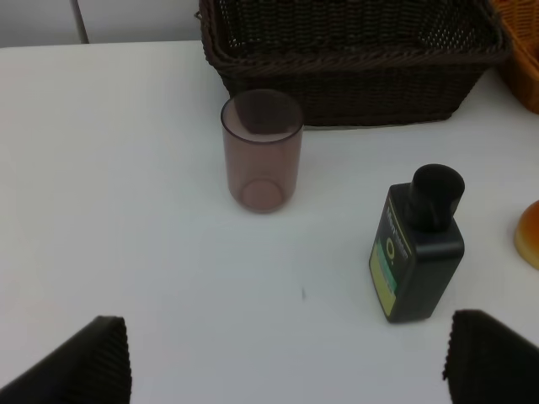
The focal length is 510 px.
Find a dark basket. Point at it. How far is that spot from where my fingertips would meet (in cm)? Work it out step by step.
Where the fingertips would meet: at (287, 329), depth ≈ 12.4 cm
Dark basket: at (360, 62), depth ≈ 46.3 cm
Forward = object depth - fingertip depth = 46.3 - 12.4 = 33.9 cm
Right of the fingertips ≈ 7.4 cm
Down from the fingertips ≈ -15.9 cm
Distance = sqrt(forward^2 + right^2 + down^2) = sqrt(33.9^2 + 7.4^2 + (-15.9)^2) = 38.2 cm
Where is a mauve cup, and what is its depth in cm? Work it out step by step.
Location: (263, 119)
Edges: (262, 89), (262, 212)
Size in pixels = 212 - 89 = 123 px
Real size ≈ 10.9 cm
Distance from the camera = focal length * real size / size in pixels = 510 * 10.9 / 123 = 45.2 cm
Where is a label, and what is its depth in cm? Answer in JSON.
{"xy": [392, 252], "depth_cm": 37.3}
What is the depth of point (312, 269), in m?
0.436
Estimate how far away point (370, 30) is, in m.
0.622
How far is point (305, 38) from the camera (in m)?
0.618
